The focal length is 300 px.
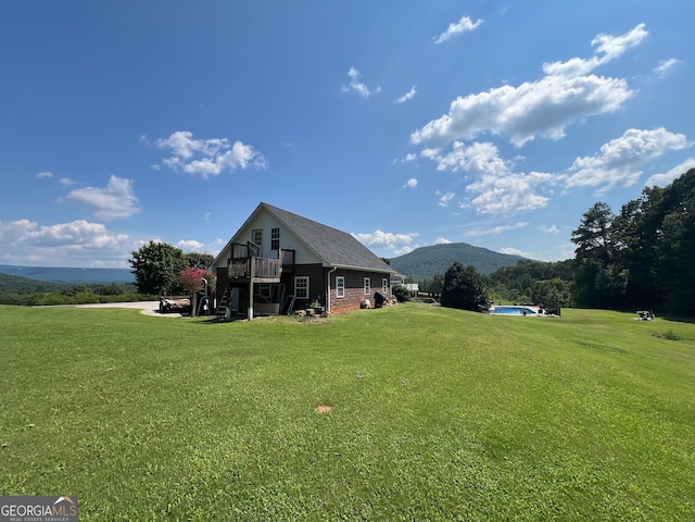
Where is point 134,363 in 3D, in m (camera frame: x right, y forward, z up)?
(-4.89, 6.86, -2.35)

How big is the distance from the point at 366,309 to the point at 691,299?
35.3 m

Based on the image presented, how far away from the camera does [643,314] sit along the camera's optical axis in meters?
27.6

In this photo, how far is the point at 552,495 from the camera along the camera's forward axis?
10.4ft

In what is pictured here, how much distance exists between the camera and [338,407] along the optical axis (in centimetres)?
498

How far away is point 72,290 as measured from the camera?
36.2m

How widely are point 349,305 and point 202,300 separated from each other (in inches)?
397

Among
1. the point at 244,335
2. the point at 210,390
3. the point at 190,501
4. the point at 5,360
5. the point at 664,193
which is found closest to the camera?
the point at 190,501

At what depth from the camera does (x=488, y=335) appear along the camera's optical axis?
12141 millimetres

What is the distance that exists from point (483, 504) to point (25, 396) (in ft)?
23.0

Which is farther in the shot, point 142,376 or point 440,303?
point 440,303

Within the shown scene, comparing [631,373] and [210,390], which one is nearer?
[210,390]

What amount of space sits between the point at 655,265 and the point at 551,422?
4575 centimetres

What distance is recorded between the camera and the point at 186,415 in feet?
14.8

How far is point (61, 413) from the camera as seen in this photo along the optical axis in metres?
4.47

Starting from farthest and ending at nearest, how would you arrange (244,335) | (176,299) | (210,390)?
(176,299) > (244,335) > (210,390)

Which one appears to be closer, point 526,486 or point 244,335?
point 526,486

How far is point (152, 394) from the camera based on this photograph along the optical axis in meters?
5.29

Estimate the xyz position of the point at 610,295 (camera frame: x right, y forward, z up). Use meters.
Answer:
(34.90, 39.69, -4.53)

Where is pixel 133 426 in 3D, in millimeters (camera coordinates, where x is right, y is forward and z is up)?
(-2991, 4176, -2309)

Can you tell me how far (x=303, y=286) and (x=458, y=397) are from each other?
45.2 ft

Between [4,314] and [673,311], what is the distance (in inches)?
2147

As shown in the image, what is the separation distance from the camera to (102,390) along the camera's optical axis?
5328 mm
